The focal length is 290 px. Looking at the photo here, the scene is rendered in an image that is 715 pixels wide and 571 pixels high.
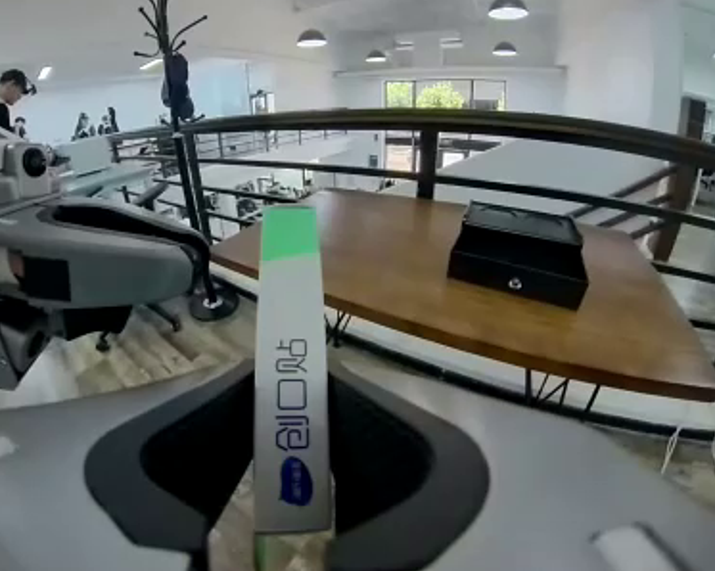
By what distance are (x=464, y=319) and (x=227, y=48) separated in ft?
16.348

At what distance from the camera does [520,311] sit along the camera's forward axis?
0.462 metres

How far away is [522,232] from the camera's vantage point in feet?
1.824

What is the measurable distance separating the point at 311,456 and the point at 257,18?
5.590 m

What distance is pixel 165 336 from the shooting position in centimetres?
130.6

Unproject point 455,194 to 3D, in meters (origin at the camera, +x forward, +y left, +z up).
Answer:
(1.030, -0.368, 0.321)

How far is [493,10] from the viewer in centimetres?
249.0

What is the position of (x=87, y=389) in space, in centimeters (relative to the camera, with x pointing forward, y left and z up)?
(95.4, 115.3, -54.1)

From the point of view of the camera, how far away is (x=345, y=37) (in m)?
4.652

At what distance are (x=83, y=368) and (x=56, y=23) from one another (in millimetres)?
3822

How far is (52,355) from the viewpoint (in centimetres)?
103.1

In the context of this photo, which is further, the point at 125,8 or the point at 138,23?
the point at 138,23

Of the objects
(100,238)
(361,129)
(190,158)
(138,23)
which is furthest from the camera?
(138,23)

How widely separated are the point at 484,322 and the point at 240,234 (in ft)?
1.904

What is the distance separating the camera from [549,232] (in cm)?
55.6

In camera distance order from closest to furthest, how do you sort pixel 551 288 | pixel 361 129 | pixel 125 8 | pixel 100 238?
pixel 100 238 → pixel 551 288 → pixel 361 129 → pixel 125 8

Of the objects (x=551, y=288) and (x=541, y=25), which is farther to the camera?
(x=541, y=25)

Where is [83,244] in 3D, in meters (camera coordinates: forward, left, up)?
(0.081, 0.105, 0.011)

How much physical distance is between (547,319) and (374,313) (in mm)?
276

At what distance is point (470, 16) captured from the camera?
395.3cm

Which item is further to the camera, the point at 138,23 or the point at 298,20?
the point at 298,20

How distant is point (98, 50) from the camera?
6.236ft

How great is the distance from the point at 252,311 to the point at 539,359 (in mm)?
1439
